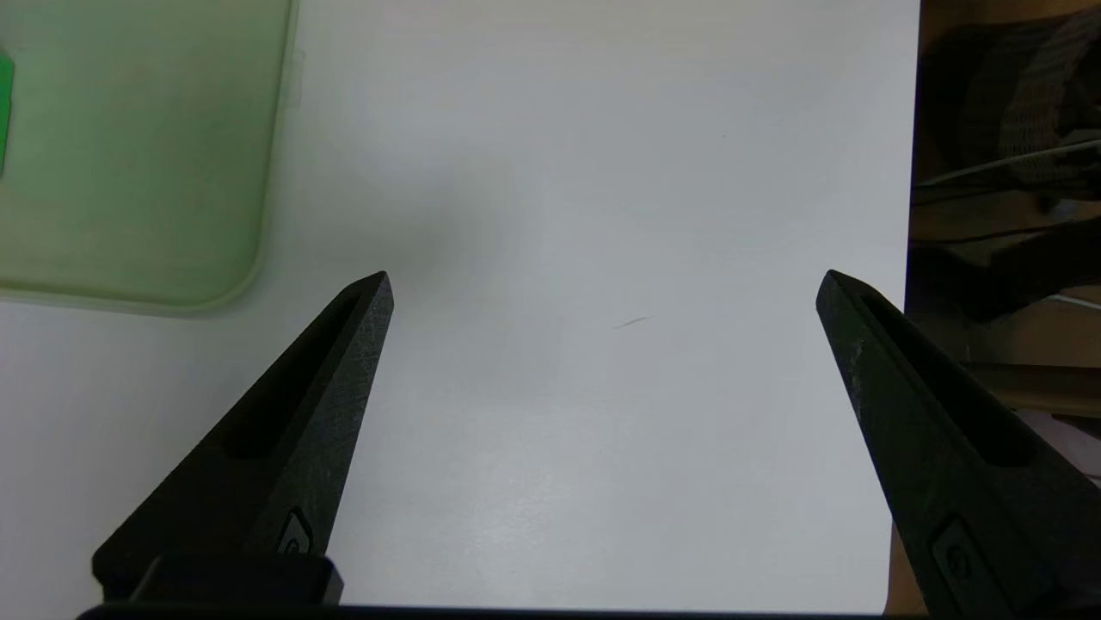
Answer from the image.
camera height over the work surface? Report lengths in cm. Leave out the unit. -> 30.7
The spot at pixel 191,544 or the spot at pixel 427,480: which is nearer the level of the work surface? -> spot at pixel 427,480
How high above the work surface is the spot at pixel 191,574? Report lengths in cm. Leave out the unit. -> 24.2
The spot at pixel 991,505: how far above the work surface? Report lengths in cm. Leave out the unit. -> 25.5
